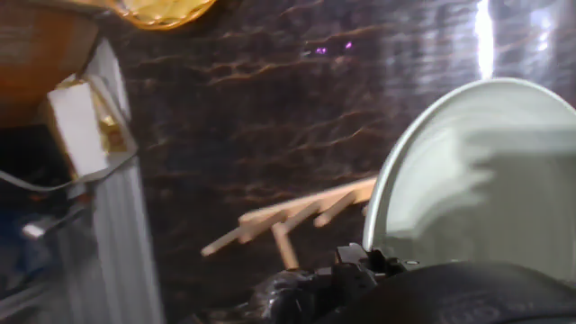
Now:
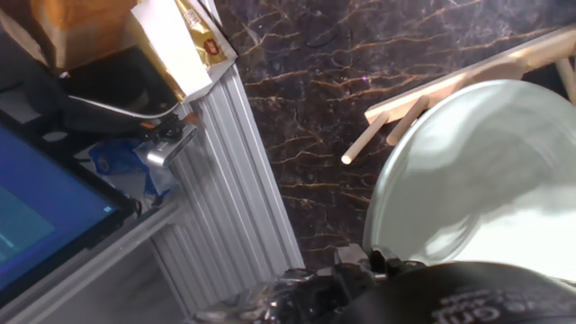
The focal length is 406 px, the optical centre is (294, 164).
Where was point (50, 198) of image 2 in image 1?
out of view
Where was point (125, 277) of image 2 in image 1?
out of view
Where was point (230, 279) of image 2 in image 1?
out of view
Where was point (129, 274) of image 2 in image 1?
out of view
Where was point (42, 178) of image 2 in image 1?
out of view
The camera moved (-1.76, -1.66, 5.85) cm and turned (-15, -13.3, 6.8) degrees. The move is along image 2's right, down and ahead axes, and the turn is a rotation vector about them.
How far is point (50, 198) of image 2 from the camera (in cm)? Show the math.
Match in image 1: out of view, so can't triangulate
Depth ≈ 45.4 cm
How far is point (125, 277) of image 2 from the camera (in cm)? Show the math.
Match in image 1: out of view, so can't triangulate
Depth ≈ 106.8 cm
